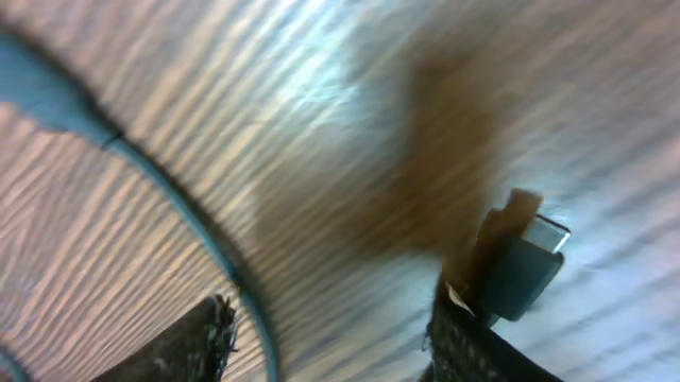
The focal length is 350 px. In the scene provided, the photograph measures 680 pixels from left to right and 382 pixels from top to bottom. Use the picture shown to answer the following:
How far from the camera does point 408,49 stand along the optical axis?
7.4cm

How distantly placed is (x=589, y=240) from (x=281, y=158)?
7.7cm

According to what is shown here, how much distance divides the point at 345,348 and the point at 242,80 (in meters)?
0.08

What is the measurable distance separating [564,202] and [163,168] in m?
0.10

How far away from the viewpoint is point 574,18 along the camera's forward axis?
0.07m

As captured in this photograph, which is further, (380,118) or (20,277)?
(20,277)

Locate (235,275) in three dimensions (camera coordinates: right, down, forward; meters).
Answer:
(-0.031, 0.026, 0.106)

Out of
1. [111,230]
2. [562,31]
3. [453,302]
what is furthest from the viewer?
[111,230]

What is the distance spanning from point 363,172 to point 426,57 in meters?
0.03

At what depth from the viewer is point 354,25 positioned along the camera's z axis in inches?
2.94

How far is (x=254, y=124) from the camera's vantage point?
0.287 ft

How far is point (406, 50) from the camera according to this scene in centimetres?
7.4

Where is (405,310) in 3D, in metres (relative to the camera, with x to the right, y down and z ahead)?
(0.020, 0.035, 0.098)

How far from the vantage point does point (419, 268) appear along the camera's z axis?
93 millimetres

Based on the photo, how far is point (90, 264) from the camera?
117 millimetres

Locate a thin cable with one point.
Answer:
(160, 180)

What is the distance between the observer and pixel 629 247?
80mm

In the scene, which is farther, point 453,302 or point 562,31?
point 453,302
